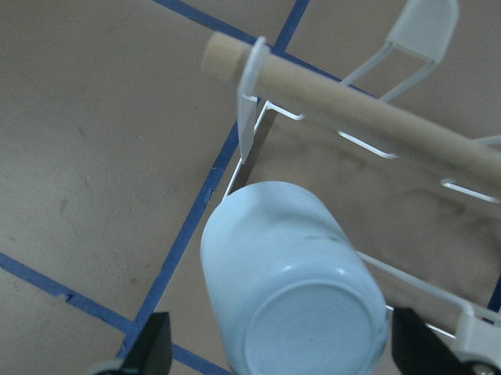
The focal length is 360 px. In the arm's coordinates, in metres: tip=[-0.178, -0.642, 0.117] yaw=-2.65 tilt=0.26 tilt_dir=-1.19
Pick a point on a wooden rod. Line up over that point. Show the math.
Wooden rod: at (352, 105)
Going straight down, the gripper lands at: (278, 318)
Offset right in the image ~ 0.019 m
Offset up in the image ~ 0.074 m
Image right, in the arm's axes = (cos(yaw), sin(yaw)) = (cos(-2.65), sin(-2.65)) = (-0.882, -0.472)
Image up, in the arm's axes = (-sin(yaw), cos(yaw)) = (0.472, -0.882)
Move = offset right * image right + offset up * image up = 0.019 * (-0.882, -0.472) + 0.074 * (0.472, -0.882) = (0.018, -0.074) m
Target = tip + move = (-0.178, -0.642) + (0.018, -0.074) = (-0.160, -0.716) m
Length of the move = sqrt(0.018**2 + (-0.074)**2) = 0.076 m
Already lined up (within 0.02 m)? 0.076 >= 0.02, so no
